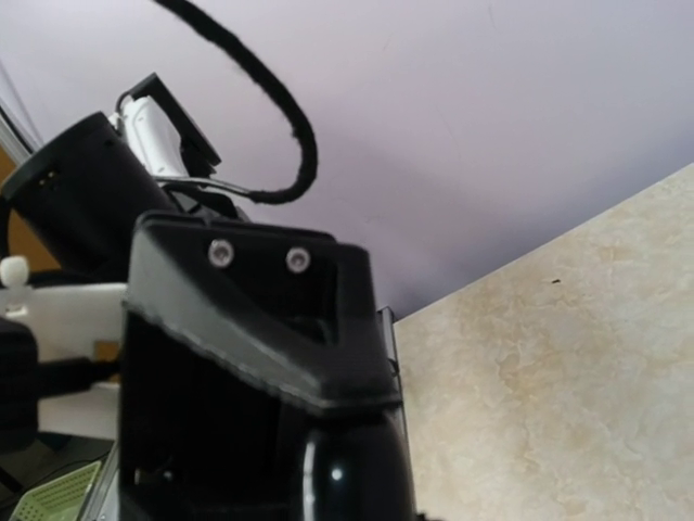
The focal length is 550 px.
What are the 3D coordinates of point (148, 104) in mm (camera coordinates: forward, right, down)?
(420, -155, -125)

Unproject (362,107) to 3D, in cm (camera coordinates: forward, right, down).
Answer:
(69.2, 2.7, -19.5)

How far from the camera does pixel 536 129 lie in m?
0.70

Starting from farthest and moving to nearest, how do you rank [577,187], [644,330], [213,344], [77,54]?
[577,187] > [77,54] > [644,330] > [213,344]

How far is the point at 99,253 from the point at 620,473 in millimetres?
423

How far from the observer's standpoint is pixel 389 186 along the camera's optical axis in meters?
0.74

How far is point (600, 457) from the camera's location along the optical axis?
434 millimetres

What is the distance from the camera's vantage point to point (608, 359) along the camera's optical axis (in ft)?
1.68

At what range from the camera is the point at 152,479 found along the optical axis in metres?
0.15

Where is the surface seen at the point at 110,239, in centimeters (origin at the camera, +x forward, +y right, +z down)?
(20.6, -9.0, -0.8)

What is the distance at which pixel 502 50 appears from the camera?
25.78 inches

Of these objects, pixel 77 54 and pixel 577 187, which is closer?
pixel 77 54

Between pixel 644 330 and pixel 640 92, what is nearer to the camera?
pixel 644 330

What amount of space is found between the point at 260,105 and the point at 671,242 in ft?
1.73

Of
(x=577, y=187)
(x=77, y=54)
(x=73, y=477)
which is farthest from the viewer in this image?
(x=73, y=477)

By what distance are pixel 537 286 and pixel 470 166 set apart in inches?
7.20

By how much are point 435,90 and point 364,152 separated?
0.12 meters

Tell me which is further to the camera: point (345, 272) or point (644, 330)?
point (644, 330)

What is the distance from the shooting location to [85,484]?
105.5 centimetres

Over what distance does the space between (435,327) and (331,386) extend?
653mm

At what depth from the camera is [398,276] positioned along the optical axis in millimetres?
805

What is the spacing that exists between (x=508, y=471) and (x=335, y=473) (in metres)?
0.46

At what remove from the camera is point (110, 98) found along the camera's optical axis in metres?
0.68
